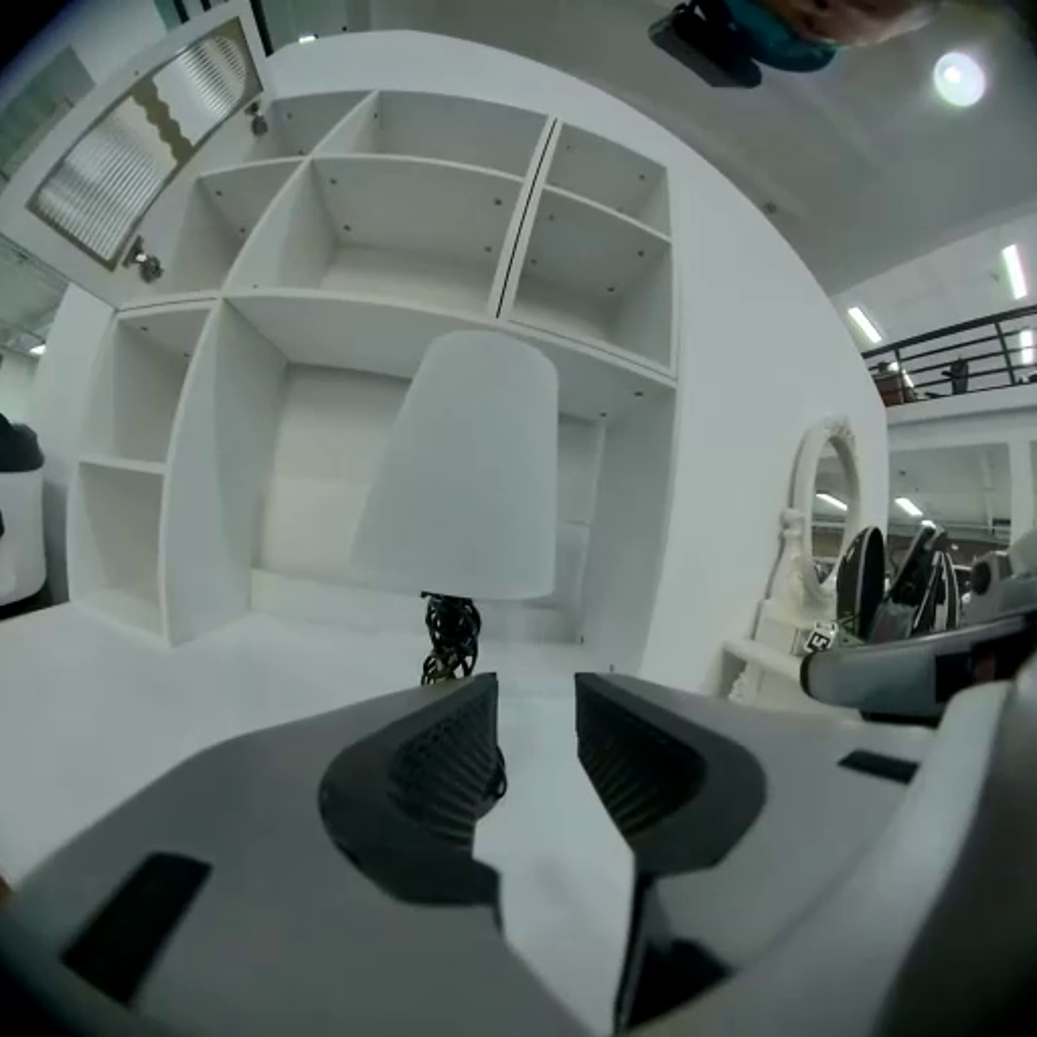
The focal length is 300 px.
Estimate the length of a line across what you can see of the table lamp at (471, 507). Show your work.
Real size ≈ 12.6 cm
Endpoints: (366, 505), (554, 509)
Size in pixels = √((554 - 366)² + (509 - 505)²) = 188 px
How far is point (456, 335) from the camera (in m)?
0.19
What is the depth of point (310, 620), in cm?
52.8
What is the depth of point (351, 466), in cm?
54.4
